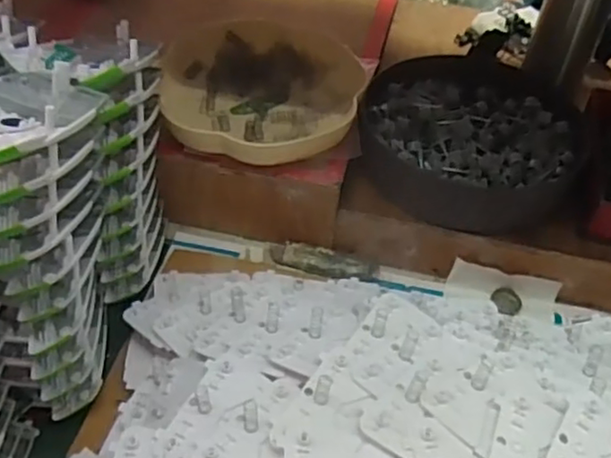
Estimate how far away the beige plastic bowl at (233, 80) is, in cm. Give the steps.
Opposite edges: (159, 84), (368, 84)
True span ≈ 20.7 cm
Span in the image = 368 − 159 = 209 px
Focal length ≈ 630 px
Depth = focal length × true span ÷ span in the image = 630 × 20.7 ÷ 209 = 62.4 cm
